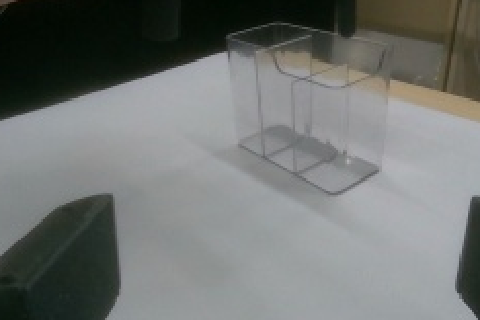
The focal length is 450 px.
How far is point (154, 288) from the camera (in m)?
0.275
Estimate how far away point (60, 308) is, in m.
0.072
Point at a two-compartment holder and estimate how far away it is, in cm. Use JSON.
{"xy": [325, 148], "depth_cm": 32.7}
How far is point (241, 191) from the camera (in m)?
0.358
